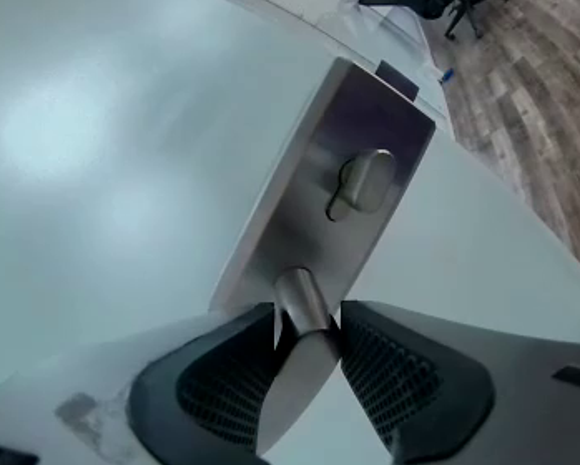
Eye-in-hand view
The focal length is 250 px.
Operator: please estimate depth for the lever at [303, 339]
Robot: 10.7 cm
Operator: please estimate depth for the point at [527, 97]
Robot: 86.2 cm
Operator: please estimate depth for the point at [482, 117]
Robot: 114.1 cm
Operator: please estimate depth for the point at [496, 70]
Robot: 107.3 cm
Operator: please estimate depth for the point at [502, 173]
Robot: 96.1 cm
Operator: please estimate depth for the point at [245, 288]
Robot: 13.6 cm
